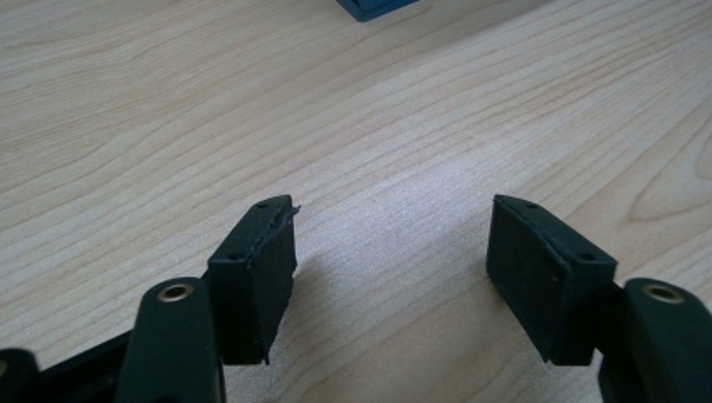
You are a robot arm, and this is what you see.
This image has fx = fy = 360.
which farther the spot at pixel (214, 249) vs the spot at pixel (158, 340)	spot at pixel (214, 249)
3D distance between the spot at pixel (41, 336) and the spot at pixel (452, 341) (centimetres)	11.7
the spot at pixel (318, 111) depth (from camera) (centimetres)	14.4
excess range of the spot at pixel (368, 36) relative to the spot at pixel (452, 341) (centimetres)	6.9
